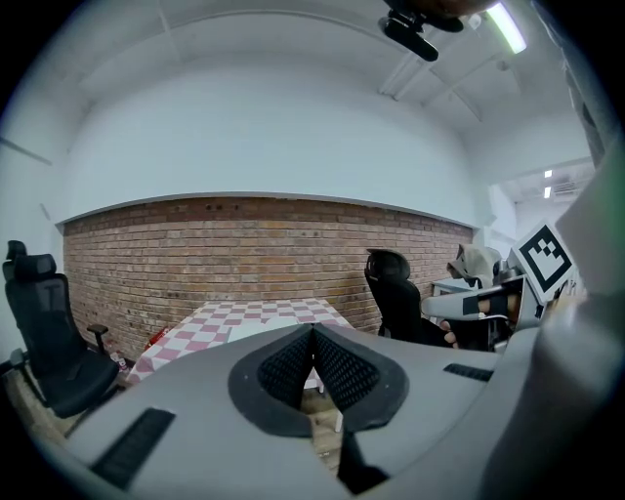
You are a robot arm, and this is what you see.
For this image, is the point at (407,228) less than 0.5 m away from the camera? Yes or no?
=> no
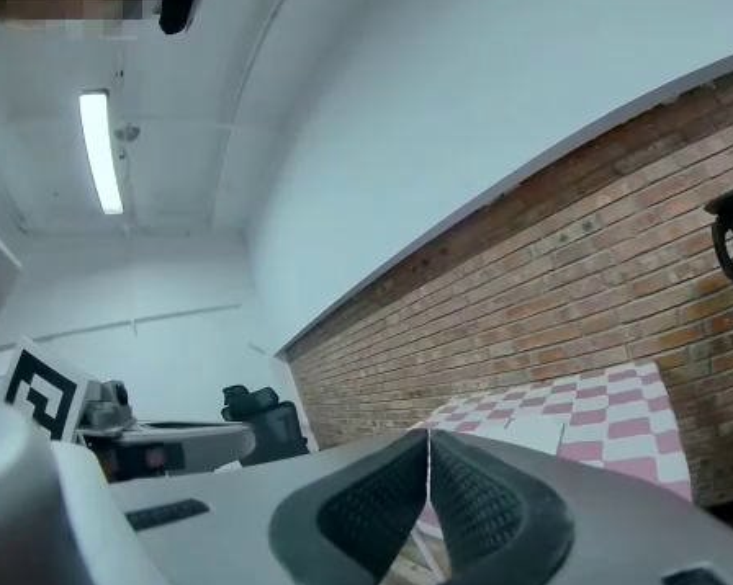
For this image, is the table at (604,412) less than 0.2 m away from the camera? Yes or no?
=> no
